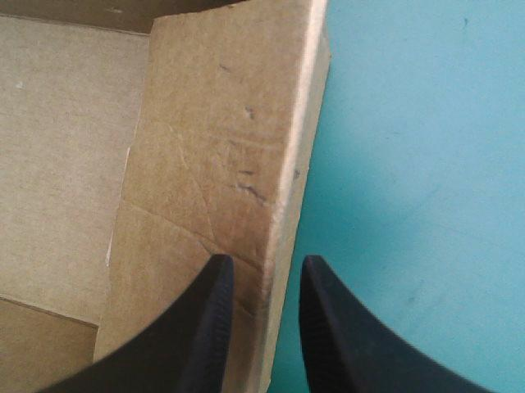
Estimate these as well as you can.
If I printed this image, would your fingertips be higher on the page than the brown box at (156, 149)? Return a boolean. False
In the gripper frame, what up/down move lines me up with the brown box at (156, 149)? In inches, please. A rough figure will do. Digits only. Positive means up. 1
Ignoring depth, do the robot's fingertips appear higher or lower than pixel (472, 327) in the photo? Higher
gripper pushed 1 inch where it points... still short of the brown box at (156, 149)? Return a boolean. True
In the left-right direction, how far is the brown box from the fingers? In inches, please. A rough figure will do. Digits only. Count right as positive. -2
